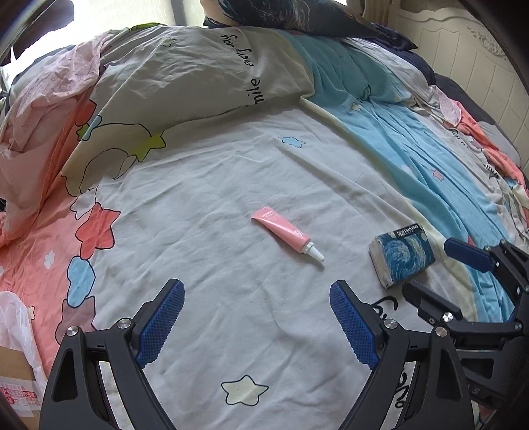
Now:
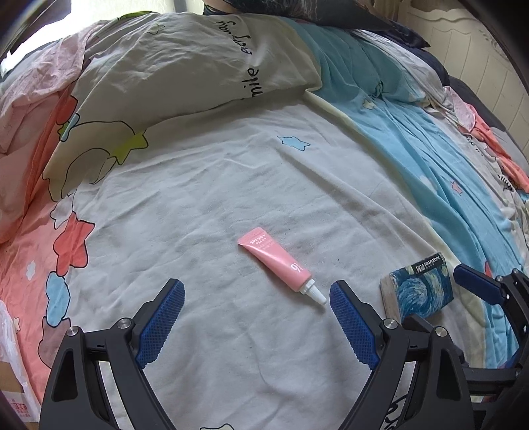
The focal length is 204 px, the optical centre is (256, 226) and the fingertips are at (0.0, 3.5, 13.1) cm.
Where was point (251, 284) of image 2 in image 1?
[263, 248]
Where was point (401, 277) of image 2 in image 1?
[385, 239]
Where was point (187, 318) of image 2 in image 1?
[210, 280]
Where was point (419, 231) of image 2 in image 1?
[400, 208]
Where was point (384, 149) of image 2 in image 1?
[368, 144]
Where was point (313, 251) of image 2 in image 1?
[311, 222]
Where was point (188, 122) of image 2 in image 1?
[200, 125]
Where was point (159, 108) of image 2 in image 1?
[175, 113]
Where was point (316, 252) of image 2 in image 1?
[313, 223]
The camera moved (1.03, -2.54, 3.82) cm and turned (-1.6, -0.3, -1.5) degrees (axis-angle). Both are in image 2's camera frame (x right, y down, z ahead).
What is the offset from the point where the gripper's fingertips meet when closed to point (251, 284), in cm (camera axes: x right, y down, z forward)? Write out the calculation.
Match in image 1: (263, 248)
Lens distortion: small
With the camera's turn undone = (263, 248) rotated by (1.6, 0.3, 1.5) degrees = (264, 242)
Disparity in y = 242 - 284 = -42 px
Pixels from centre = 242 - 226 = 16 px
Depth = (focal length × move down - pixels from centre × move ahead) / disparity = (204 × (-2.54) - 16 × 3.82) / (-42) = (-518.16 - 61.12) / (-42) = -579.28 / (-42) = 13.8 cm
Right of the camera = (x - centre x) × depth / focal length = (251 - 256) × 13.8 / 204 = -0.3 cm
Down from the camera = (y - centre y) × depth / focal length = (284 - 226) × 13.8 / 204 = 3.9 cm
From the fingertips = (right, down, depth) - fingertips = (-0.3, 3.9, 13.8) - (0.0, 3.5, 13.1) = (-0.3, 0.4, 0.7) cm
Between the fingers? maybe
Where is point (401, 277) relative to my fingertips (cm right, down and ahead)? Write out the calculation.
Match in image 1: (385, 239)
Lens distortion: too large to triangulate
Depth ≈ 11.2 cm
Right of the camera ≈ 10.1 cm
Down from the camera ≈ 3.5 cm
From the fingertips = (right, down, depth) - fingertips = (10.1, 3.5, 11.2) - (0.0, 3.5, 13.1) = (10.1, 0.0, -1.9) cm
Between the fingers? no
